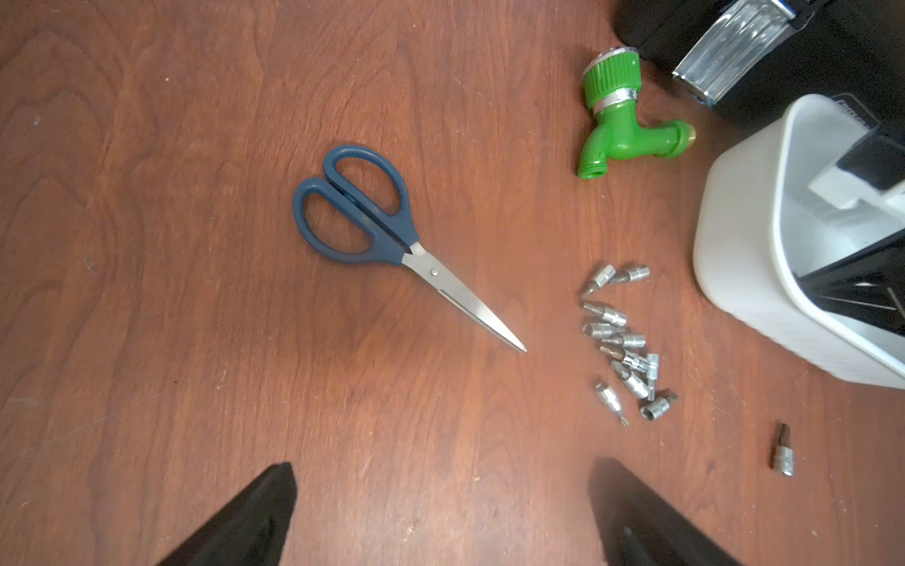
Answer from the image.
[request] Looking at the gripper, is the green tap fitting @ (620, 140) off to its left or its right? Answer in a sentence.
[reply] It's right for the green tap fitting @ (620, 140).
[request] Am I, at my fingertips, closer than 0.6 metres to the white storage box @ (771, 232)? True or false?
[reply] true
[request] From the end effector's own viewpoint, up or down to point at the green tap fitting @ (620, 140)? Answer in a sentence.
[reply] Shift up, then it points at the green tap fitting @ (620, 140).
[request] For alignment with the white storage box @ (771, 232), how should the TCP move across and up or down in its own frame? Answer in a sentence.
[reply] In the gripper frame, pointing the fingers straight at the white storage box @ (771, 232) calls for a shift of 0.212 metres to the right and 0.026 metres up.
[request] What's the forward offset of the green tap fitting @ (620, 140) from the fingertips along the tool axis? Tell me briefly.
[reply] 0.191 metres more.
